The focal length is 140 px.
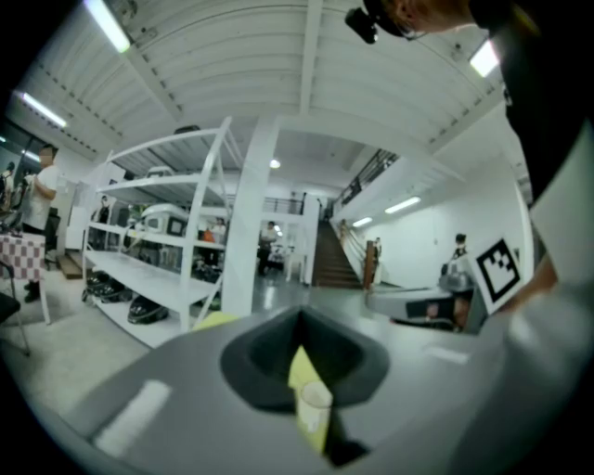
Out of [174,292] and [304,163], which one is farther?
[304,163]

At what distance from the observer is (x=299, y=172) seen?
6.829 m

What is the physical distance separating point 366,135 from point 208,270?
264.2 cm

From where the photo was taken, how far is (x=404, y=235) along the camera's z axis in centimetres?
348.4

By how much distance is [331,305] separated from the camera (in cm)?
200.1

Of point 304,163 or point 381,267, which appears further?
point 304,163

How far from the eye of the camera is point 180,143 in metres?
0.878

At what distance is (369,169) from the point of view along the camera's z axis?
3.994 meters

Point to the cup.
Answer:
(313, 409)

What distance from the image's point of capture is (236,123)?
1.562 metres

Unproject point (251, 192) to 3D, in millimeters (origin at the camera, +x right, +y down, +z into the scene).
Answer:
(-432, -426, 1239)

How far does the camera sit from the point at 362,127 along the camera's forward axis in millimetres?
1447

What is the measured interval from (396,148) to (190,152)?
2539 mm

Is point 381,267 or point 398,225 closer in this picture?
point 398,225

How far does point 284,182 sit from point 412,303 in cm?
790.2

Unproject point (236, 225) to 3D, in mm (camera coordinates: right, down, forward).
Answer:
(-552, -107, 1182)

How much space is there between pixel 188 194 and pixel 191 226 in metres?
0.572

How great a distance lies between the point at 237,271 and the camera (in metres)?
1.153
